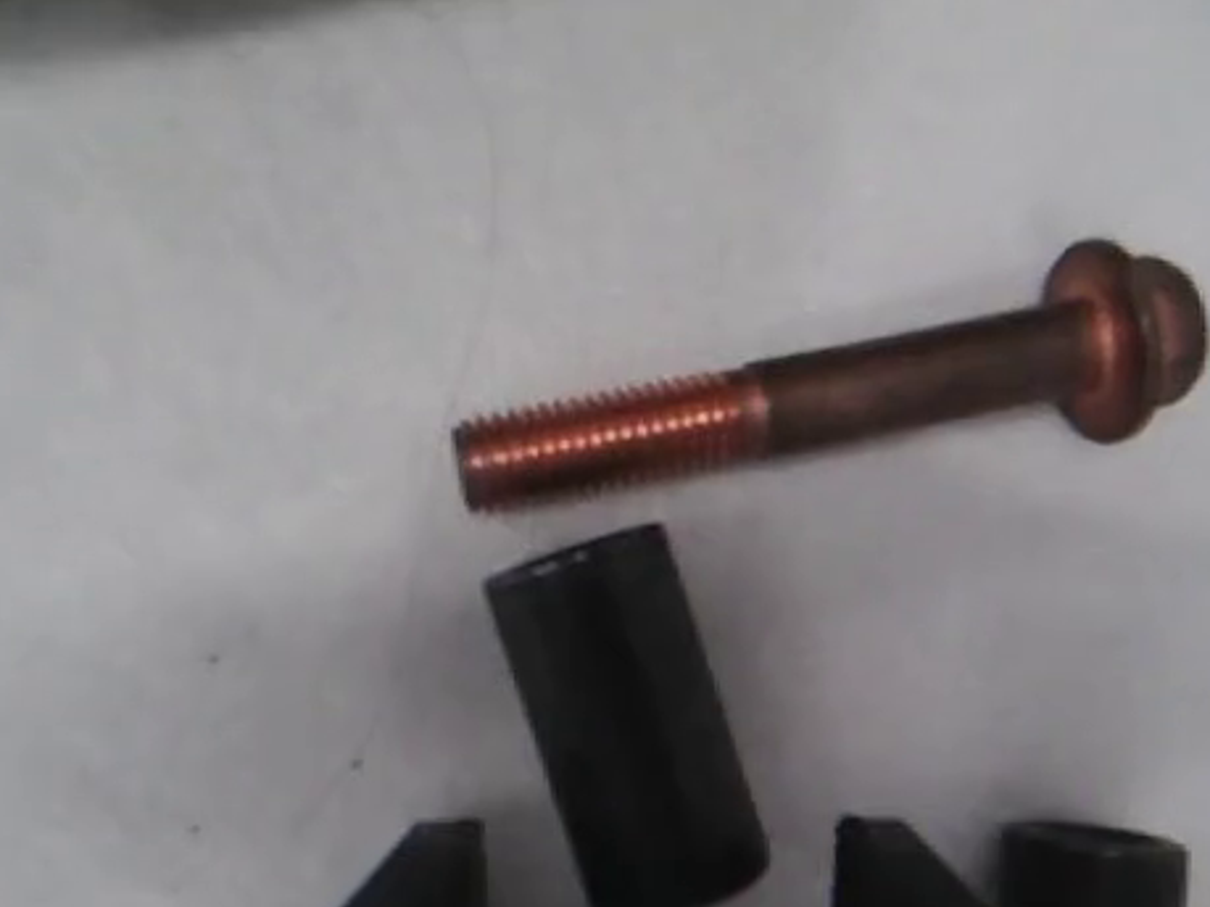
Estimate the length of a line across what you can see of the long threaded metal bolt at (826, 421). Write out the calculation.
Actual span: about 6.8 cm
Edges: (587, 492), (1204, 311)
Span in the image = sqrt((1204 - 587)^2 + (492 - 311)^2) = 643 px
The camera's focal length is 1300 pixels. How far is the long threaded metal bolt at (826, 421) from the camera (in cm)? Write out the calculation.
Depth = focal length * actual span / span in the image = 1300 * 6.8 / 643 = 13.7 cm
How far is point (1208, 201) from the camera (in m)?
0.154
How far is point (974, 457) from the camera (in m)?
0.146
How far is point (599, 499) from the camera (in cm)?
13.6
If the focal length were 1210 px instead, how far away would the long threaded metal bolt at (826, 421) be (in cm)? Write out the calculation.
Depth = focal length * actual span / span in the image = 1210 * 6.8 / 643 = 12.8 cm
